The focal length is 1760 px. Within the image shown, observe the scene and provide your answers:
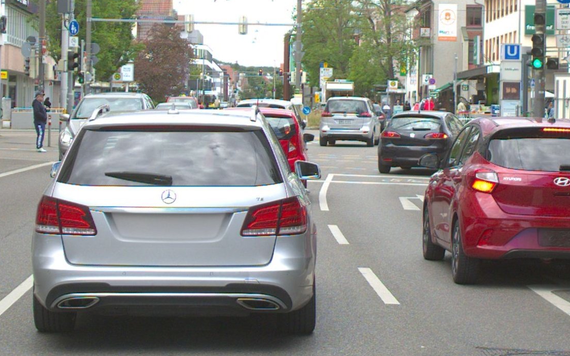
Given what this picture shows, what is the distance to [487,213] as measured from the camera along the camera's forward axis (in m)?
14.8

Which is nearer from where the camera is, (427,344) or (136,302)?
(136,302)

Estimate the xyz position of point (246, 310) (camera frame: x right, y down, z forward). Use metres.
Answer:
(-0.22, 0.76, 10.22)

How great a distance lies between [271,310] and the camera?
402 inches

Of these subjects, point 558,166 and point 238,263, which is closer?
point 238,263

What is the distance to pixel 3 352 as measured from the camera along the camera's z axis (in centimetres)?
1073

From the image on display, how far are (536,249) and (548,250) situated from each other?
0.10 meters

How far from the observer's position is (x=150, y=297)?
1017 centimetres

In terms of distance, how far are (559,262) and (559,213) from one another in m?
0.40

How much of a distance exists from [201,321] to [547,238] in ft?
16.4

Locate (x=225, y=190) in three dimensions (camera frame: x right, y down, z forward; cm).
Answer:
(-34, 7, 1026)

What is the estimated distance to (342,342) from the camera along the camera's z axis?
11456 millimetres

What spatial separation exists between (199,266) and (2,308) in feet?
10.8

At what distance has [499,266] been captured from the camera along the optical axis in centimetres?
1466

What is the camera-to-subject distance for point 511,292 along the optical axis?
1501 cm

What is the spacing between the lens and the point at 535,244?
575 inches

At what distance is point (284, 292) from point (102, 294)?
1.05 metres

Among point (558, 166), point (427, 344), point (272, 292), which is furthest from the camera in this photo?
point (558, 166)

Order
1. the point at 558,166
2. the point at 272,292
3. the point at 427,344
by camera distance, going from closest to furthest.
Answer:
1. the point at 272,292
2. the point at 427,344
3. the point at 558,166

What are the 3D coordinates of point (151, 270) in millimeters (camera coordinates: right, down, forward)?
(-775, 535, 10243)

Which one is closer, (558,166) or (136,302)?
(136,302)

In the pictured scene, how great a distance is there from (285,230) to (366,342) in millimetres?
1333

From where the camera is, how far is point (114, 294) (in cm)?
1014
